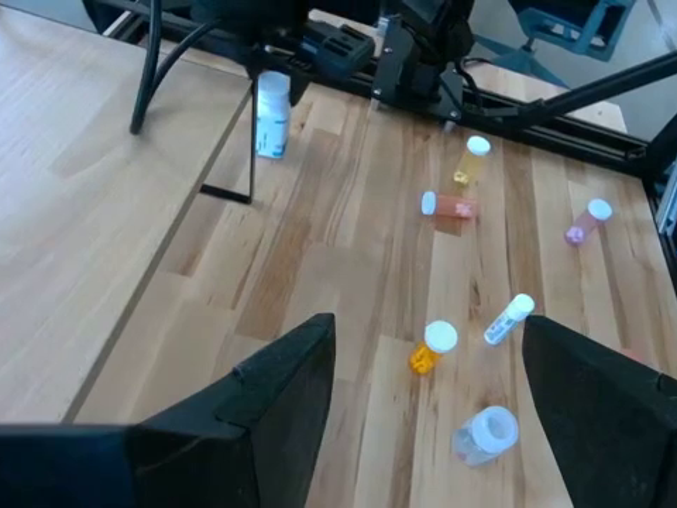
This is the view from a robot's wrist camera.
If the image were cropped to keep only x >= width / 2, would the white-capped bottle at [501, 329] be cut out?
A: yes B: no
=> B
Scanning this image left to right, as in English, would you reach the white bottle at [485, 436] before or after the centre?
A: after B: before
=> A
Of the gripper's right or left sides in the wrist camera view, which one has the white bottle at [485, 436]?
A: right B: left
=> A
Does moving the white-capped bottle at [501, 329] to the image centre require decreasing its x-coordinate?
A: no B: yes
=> B
